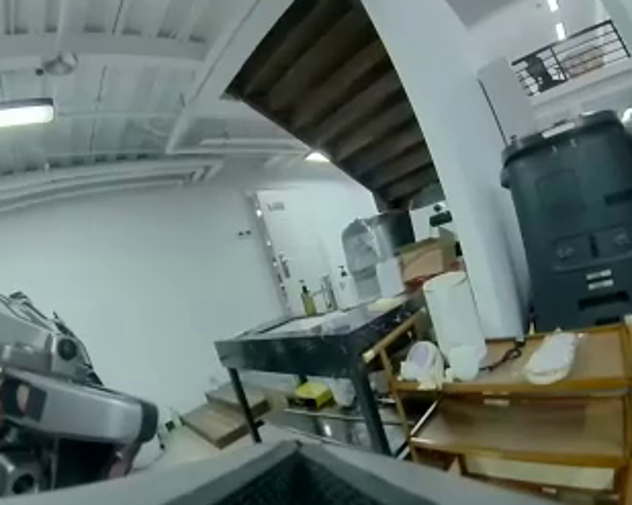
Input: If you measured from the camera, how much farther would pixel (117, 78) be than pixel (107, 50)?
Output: 0.44 metres
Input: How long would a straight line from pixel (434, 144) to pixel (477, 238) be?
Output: 0.44 metres
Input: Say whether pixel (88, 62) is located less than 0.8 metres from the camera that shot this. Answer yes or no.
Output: no
